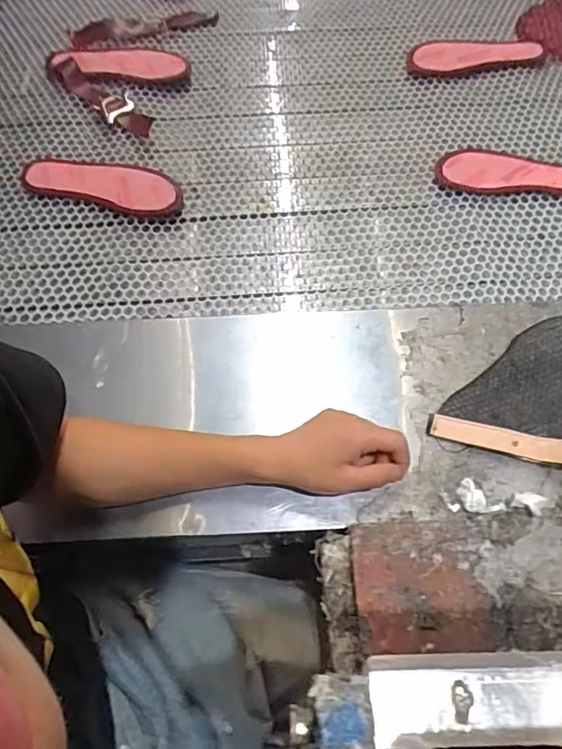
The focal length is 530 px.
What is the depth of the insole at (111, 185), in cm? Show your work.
Edge pixels: (25, 166), (182, 202)
Actual size: about 22.5 cm
Size in pixels = sqrt((182 - 25)^2 + (202 - 166)^2) = 161 px
Depth = focal length * actual size / size in pixels = 530 * 22.5 / 161 = 74.1 cm
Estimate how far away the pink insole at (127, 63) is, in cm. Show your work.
Edge pixels: (48, 57), (190, 70)
Actual size: about 22.6 cm
Size in pixels = sqrt((190 - 48)^2 + (70 - 57)^2) = 143 px
Depth = focal length * actual size / size in pixels = 530 * 22.6 / 143 = 83.8 cm
